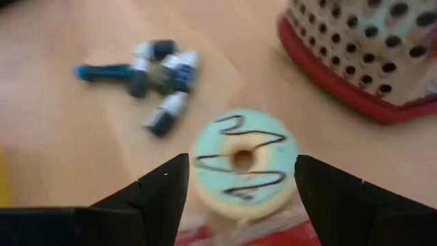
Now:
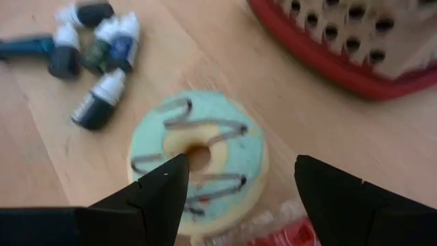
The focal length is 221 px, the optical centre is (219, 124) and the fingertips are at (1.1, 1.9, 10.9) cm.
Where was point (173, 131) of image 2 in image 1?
[227, 138]
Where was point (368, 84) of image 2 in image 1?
[380, 110]
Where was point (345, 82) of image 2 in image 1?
[362, 109]
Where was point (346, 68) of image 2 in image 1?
[363, 98]
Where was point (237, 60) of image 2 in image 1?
[273, 88]
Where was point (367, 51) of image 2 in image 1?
[377, 86]
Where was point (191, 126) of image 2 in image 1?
[242, 135]
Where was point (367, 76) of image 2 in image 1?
[379, 104]
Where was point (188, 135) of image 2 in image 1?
[238, 142]
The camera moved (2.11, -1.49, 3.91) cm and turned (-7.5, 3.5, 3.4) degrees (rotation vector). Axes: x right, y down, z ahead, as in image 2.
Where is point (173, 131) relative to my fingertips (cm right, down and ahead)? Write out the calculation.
Same point in image 1: (227, 138)
Lens distortion: small
Corrected for the turn = (227, 138) rotated by (7.5, -3.5, -3.4) degrees = (213, 109)
Parallax in x = 213 - 173 = 40 px
Pixels from centre = 213 - 219 = -6 px
Depth = (focal length * move right - pixels from centre * move ahead) / parallax = (221 * 2.11 - (-6) * 3.91) / 40 = (466.31 - (-23.46)) / 40 = 489.77 / 40 = 12.2 cm
Right of the camera = (x - centre x) * depth / focal length = (173 - 219) * 12.2 / 221 = -2.5 cm
Down from the camera = (y - centre y) * depth / focal length = (131 - 124) * 12.2 / 221 = 0.4 cm
From the fingertips = (right, down, depth) - fingertips = (-2.5, 0.4, 12.2) - (1.1, 1.9, 10.9) = (-3.6, -1.5, 1.3) cm
Is that point where the fingertips would close? no
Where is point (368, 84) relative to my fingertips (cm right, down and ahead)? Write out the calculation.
Same point in image 1: (380, 110)
Lens distortion: small
Corrected for the turn = (380, 110) rotated by (7.5, -3.5, -3.4) degrees = (361, 73)
Parallax in y = 73 - 84 = -11 px
Pixels from centre = 73 - 124 = -51 px
Depth = (focal length * move down - pixels from centre * move ahead) / parallax = (221 * (-1.49) - (-51) * 3.91) / (-11) = (-329.29 - (-199.41)) / (-11) = -129.88 / (-11) = 11.8 cm
Right of the camera ≈ 8.1 cm
Down from the camera ≈ -2.2 cm
From the fingertips = (right, down, depth) - fingertips = (8.1, -2.2, 11.8) - (1.1, 1.9, 10.9) = (7.0, -4.1, 0.9) cm
Is that point where the fingertips would close? no
